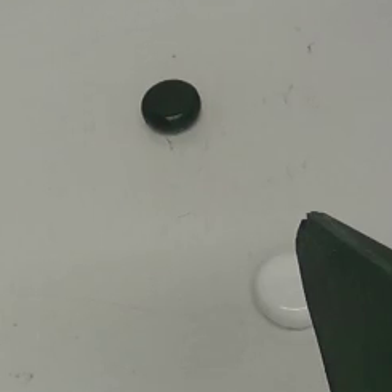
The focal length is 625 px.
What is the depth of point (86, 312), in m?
0.43
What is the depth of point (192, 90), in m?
0.51
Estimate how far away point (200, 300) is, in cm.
41.9
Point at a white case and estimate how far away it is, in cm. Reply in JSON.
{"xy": [281, 293], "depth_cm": 39.8}
